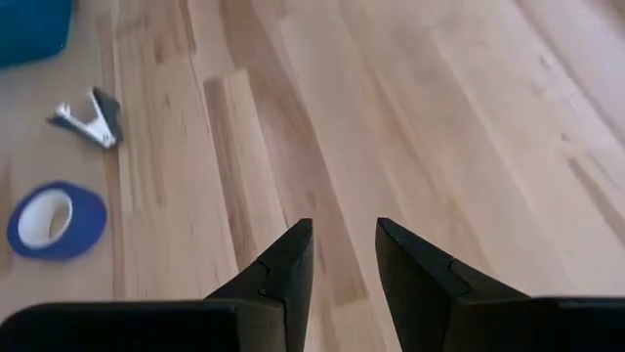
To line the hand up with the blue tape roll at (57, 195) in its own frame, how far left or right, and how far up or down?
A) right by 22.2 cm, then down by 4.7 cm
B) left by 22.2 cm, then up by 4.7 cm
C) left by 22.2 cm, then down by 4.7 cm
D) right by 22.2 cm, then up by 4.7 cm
C
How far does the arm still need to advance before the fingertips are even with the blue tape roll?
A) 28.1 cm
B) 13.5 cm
B
